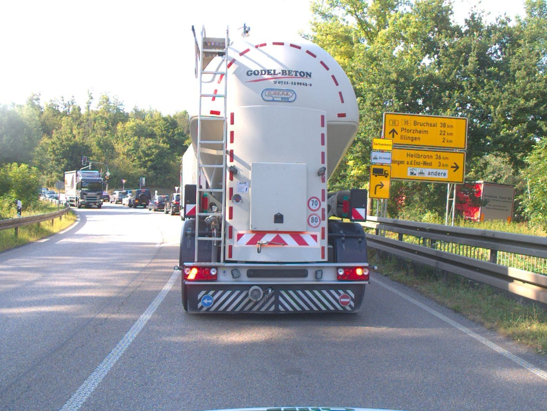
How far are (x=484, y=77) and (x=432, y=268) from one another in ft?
54.1

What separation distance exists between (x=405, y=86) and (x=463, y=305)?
56.2ft

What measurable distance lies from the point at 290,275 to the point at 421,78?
1787cm

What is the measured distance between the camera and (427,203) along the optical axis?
23.4 m

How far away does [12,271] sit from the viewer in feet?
39.1

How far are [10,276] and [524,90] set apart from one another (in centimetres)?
2123

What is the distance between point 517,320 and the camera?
7.06 meters

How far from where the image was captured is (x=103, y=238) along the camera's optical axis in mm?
21792

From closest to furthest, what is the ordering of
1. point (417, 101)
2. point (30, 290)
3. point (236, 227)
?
point (236, 227) < point (30, 290) < point (417, 101)

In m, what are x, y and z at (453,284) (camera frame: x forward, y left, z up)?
(9.51, -3.12, -1.29)

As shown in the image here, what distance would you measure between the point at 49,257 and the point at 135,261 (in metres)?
2.47

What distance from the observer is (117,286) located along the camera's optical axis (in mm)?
9750

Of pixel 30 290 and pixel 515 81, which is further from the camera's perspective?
pixel 515 81

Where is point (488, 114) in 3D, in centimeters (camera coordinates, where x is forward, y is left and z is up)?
(2363, -926, 374)

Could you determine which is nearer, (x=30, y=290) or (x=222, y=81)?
(x=222, y=81)

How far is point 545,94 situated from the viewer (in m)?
24.0

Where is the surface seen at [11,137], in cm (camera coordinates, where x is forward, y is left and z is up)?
(4626, 2182, 540)

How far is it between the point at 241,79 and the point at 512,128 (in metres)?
19.0

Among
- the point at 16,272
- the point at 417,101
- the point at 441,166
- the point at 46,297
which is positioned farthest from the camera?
the point at 417,101

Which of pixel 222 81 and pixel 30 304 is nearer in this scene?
pixel 222 81

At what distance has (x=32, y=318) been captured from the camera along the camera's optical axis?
7.14 metres

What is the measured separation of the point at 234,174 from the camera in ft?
23.6

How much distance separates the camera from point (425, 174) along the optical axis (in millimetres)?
17683
